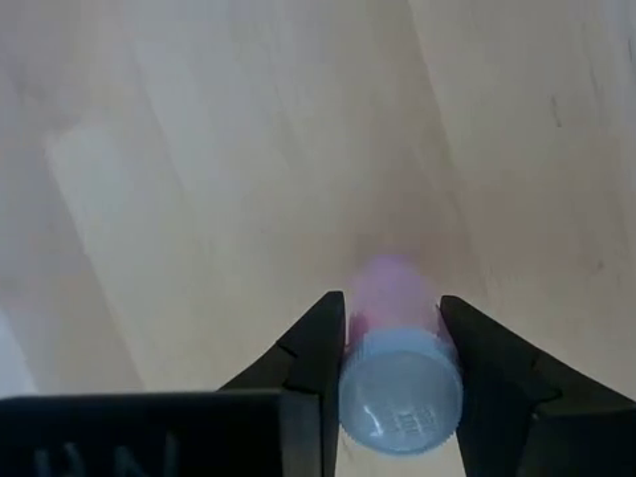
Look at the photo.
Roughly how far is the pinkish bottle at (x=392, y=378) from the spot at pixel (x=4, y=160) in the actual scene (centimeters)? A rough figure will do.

Around 17 centimeters.

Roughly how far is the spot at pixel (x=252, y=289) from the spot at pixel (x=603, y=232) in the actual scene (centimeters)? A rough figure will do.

Around 12 centimeters.

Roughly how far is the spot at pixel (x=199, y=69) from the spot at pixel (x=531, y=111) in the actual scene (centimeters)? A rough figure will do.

Around 11 centimeters.

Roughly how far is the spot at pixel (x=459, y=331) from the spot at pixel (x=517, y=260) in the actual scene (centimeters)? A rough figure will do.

Around 7 centimeters.

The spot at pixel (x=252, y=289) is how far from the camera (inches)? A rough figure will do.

Around 6 inches.

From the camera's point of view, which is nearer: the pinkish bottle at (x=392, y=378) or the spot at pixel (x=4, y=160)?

The pinkish bottle at (x=392, y=378).

